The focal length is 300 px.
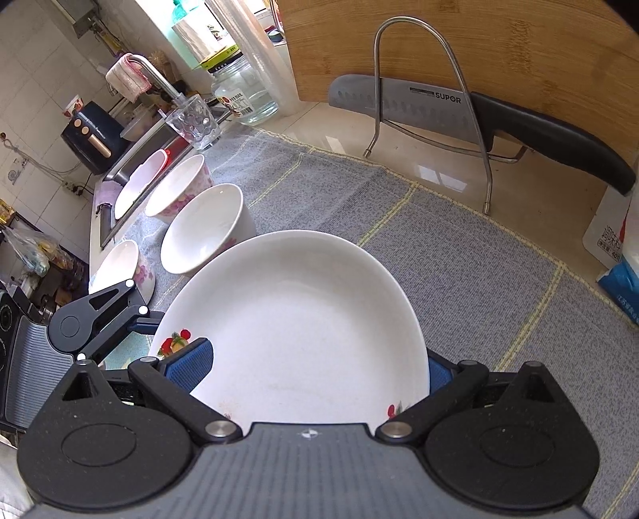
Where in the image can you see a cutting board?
[479,40]

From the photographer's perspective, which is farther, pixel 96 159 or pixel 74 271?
pixel 74 271

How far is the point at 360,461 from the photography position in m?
0.05

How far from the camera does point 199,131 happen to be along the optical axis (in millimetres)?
468

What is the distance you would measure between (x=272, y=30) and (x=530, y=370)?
1.954 feet

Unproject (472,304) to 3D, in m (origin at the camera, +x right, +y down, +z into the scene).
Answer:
(0.109, 0.020, 0.179)

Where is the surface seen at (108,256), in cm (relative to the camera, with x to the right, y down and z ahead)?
(-28.1, -2.6, 34.3)

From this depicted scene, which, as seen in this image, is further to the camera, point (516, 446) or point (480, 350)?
point (480, 350)

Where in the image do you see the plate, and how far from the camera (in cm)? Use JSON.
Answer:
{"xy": [303, 319], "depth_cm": 16.6}

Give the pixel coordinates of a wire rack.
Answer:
(471, 119)

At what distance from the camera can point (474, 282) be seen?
0.18 meters

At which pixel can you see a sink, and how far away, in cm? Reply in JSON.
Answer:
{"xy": [124, 171], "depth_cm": 92.3}

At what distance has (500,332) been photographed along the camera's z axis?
161mm

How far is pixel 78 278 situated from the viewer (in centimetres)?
151.3

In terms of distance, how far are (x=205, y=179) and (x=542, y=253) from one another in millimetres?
363

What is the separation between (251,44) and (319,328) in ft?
1.33

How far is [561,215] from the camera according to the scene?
6.78 inches

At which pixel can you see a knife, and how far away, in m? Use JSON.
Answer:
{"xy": [399, 100], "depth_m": 0.214}

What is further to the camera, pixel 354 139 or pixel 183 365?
pixel 354 139

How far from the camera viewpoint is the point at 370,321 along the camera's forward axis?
5.58 inches

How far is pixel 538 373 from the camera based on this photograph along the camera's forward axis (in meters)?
0.07

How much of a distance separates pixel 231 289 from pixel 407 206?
0.16m
